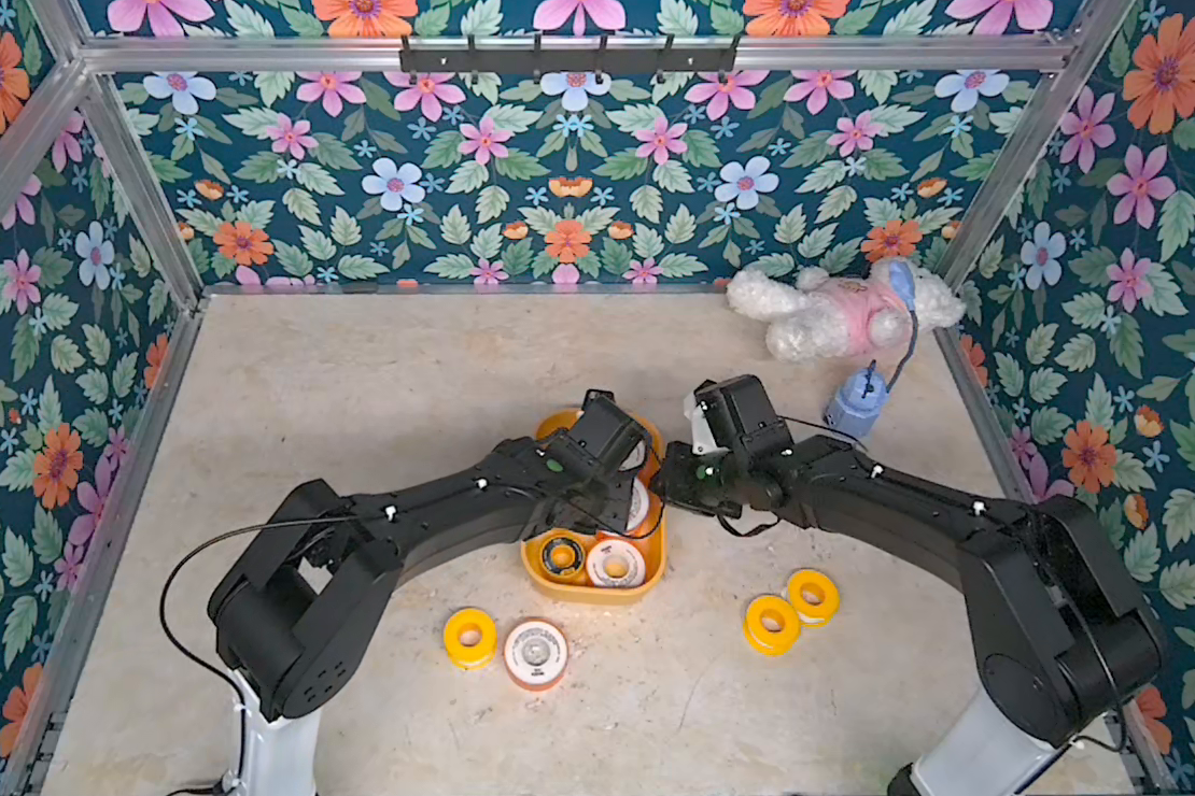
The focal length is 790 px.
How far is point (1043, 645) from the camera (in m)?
0.47
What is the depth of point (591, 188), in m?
1.12
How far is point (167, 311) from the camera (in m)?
1.22
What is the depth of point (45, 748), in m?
0.83
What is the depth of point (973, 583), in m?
0.49
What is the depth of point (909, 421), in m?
1.08
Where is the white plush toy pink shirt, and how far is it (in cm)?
(810, 315), 105.5 cm
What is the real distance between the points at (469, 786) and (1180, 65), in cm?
104.5
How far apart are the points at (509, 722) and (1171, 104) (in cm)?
96.0
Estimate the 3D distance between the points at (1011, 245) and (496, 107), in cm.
74.1
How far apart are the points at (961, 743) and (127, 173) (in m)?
1.13
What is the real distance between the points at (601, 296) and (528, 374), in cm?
19.4
